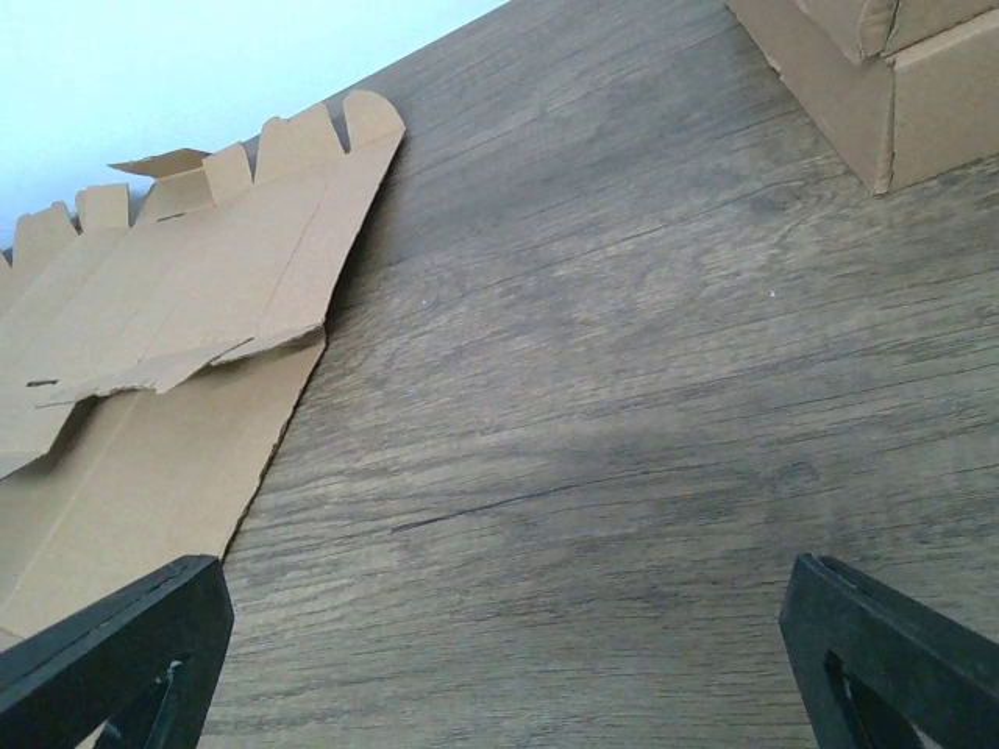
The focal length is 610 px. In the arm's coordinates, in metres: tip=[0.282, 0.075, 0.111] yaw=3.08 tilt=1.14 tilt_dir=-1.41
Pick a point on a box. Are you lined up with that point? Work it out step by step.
Box: pixel (910, 113)
Going straight down, the gripper lands at: (663, 700)
Gap right in the image ≈ 0.115 m
Gap up in the image ≈ 0.156 m
Image right, in the arm's axes = (cos(yaw), sin(yaw)) = (cos(3.08), sin(3.08)) = (-0.998, 0.062)
Image up, in the arm's axes = (-sin(yaw), cos(yaw)) = (-0.062, -0.998)
Move = gap right × image right + gap up × image up = 0.115 × (-0.998, 0.062) + 0.156 × (-0.062, -0.998) = (-0.124, -0.149) m
New position = tip + move = (0.282, 0.075) + (-0.124, -0.149) = (0.158, -0.074) m
Length of the move = √((-0.124)² + (-0.149)²) = 0.194 m
Lined up (within 0.02 m)? 0.194 ≥ 0.02, so no
